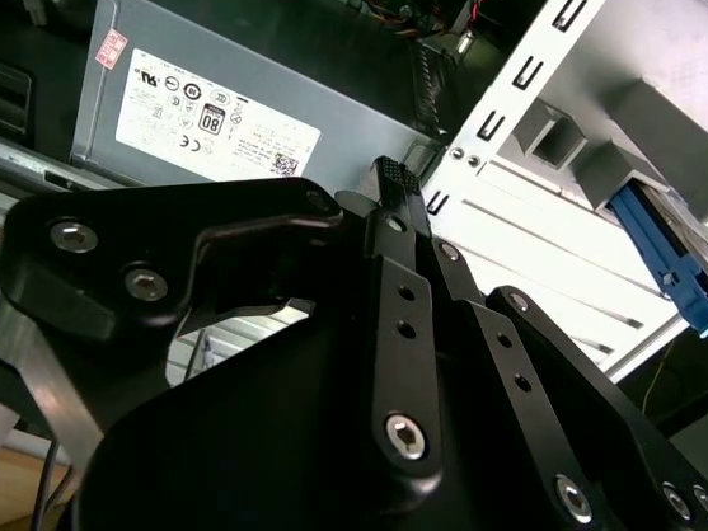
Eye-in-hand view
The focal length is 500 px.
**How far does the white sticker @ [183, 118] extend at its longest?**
0.076 m

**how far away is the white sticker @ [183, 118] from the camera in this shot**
0.203 m

